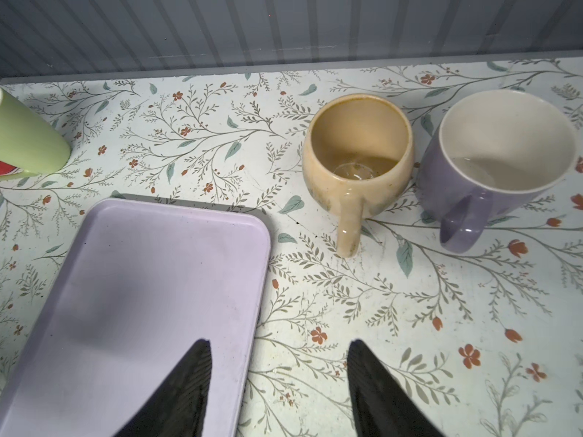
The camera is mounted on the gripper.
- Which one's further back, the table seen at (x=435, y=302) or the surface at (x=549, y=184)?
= table seen at (x=435, y=302)
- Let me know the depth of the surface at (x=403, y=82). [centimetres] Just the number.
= 32.4
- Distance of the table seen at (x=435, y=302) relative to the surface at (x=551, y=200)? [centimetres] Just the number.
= 14.8
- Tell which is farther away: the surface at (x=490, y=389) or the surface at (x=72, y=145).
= surface at (x=72, y=145)
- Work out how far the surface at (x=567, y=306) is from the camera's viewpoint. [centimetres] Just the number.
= 22.0
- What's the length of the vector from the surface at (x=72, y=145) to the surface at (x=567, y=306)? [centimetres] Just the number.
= 65.3
